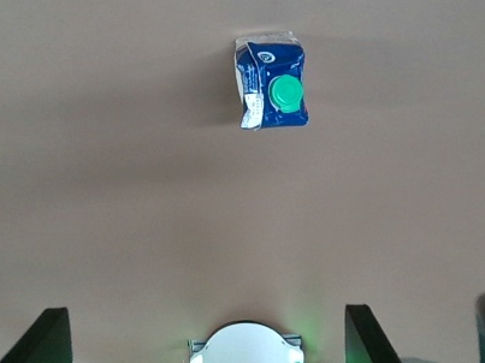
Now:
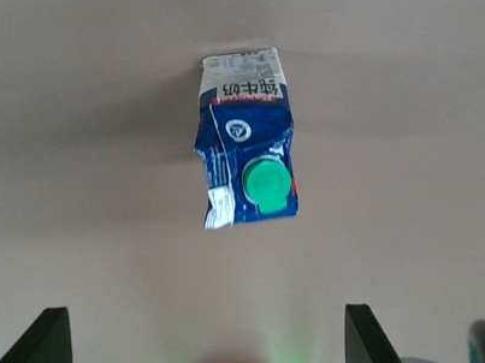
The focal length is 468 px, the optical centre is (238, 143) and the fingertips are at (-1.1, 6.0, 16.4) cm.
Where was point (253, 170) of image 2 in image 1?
[276, 81]
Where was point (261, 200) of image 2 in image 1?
[282, 102]
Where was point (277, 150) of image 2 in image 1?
[293, 70]
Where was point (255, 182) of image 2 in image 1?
[278, 89]
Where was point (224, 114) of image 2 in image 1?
[256, 47]
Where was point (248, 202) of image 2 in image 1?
[272, 108]
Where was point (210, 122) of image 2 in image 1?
[246, 51]
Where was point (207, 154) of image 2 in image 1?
[245, 67]
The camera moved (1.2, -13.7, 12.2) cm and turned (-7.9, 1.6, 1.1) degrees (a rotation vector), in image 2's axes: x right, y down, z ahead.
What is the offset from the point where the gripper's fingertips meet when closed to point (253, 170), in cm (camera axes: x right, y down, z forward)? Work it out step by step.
Same point in image 1: (276, 81)
Lens distortion: small
Without the rotation = (276, 81) rotated by (7.9, -1.6, -1.1) degrees = (262, 13)
Disparity in y = 13 - 170 = -157 px
Pixels from centre = 13 - 143 = -130 px
Depth = (focal length × move down - pixels from centre × move ahead) / disparity = (468 × (-13.7) - (-130) × 12.2) / (-157) = (-6411.6 - (-1586)) / (-157) = -4825.6 / (-157) = 30.7 cm
Right of the camera = (x - centre x) × depth / focal length = (253 - 238) × 30.7 / 468 = 1.0 cm
Down from the camera = (y - centre y) × depth / focal length = (170 - 143) × 30.7 / 468 = 1.8 cm
From the fingertips = (right, down, depth) - fingertips = (1.0, 1.8, 30.7) - (-1.1, 6.0, 16.4) = (2.1, -4.2, 14.3) cm
Would closing now pinch that exact spot? no
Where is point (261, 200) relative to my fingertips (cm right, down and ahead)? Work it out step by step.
Same point in image 1: (282, 102)
Lens distortion: small
Without the rotation = (282, 102) rotated by (7.9, -1.6, -1.1) degrees = (268, 35)
Disparity in y = 35 - 200 = -165 px
Pixels from centre = 35 - 143 = -108 px
Depth = (focal length × move down - pixels from centre × move ahead) / disparity = (468 × (-13.7) - (-108) × 12.2) / (-165) = (-6411.6 - (-1317.6)) / (-165) = -5094 / (-165) = 30.9 cm
Right of the camera = (x - centre x) × depth / focal length = (261 - 238) × 30.9 / 468 = 1.5 cm
Down from the camera = (y - centre y) × depth / focal length = (200 - 143) × 30.9 / 468 = 3.8 cm
From the fingertips = (right, down, depth) - fingertips = (1.5, 3.8, 30.9) - (-1.1, 6.0, 16.4) = (2.6, -2.2, 14.5) cm
Would closing now pinch that exact spot? no
